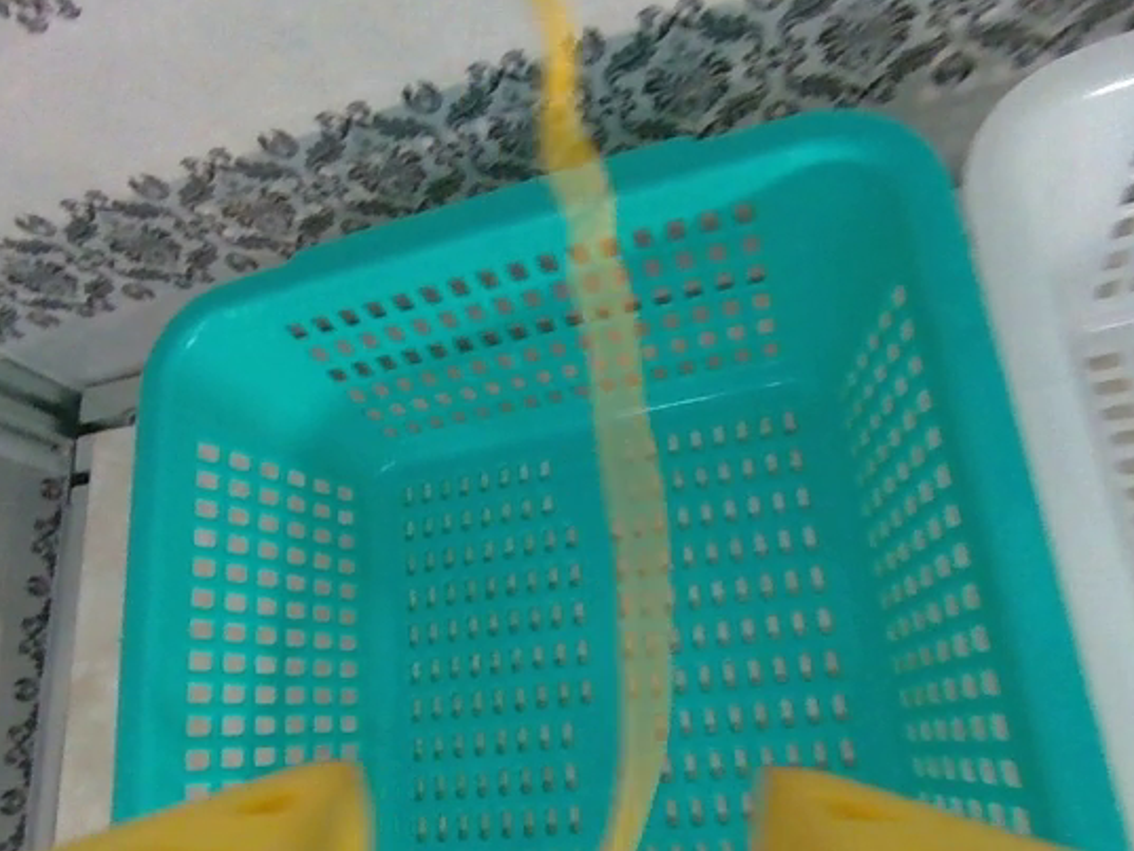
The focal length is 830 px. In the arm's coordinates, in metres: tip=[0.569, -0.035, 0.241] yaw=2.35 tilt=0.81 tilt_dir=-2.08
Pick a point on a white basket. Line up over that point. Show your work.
White basket: at (1103, 178)
Going straight down, the gripper lands at: (728, 785)
Offset right in the image ≈ 0.121 m
Offset up in the image ≈ 0.163 m
Image right, in the arm's axes = (cos(yaw), sin(yaw)) = (cos(2.35), sin(2.35)) = (-0.703, 0.711)
Image up, in the arm's axes = (-sin(yaw), cos(yaw)) = (-0.711, -0.703)
Move = offset right · image right + offset up · image up = 0.121 · (-0.703, 0.711) + 0.163 · (-0.711, -0.703) = (-0.201, -0.029) m
New position = tip + move = (0.569, -0.035) + (-0.201, -0.029) = (0.368, -0.064) m
Length of the move = √((-0.201)² + (-0.029)²) = 0.203 m
Lined up before moving (within 0.02 m)? 0.203 ≥ 0.02, so no
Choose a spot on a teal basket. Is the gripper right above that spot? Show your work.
Teal basket: at (370, 560)
Going straight down, the gripper lands at: (728, 785)
Offset right in the image ≈ -0.144 m
Offset up in the image ≈ 0.089 m
Image right, in the arm's axes = (cos(yaw), sin(yaw)) = (cos(2.35), sin(2.35)) = (-0.703, 0.711)
Image up, in the arm's axes = (-sin(yaw), cos(yaw)) = (-0.711, -0.703)
Move = offset right · image right + offset up · image up = -0.144 · (-0.703, 0.711) + 0.089 · (-0.711, -0.703) = (0.038, -0.165) m
New position = tip + move = (0.569, -0.035) + (0.038, -0.165) = (0.607, -0.200) m
Length of the move = √(0.038² + (-0.165)²) = 0.169 m
Lined up (within 0.02 m)? 0.169 ≥ 0.02, so no
